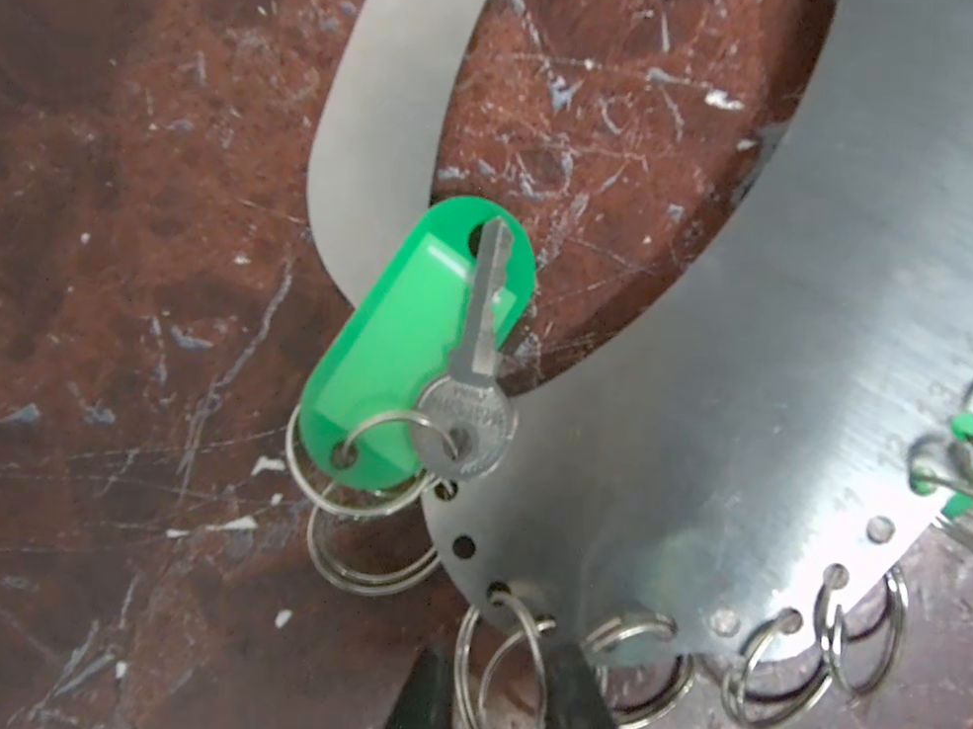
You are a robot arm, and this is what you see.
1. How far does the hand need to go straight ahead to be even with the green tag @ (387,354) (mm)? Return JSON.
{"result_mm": 30}
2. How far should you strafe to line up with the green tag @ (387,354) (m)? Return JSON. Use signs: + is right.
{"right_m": -0.017}
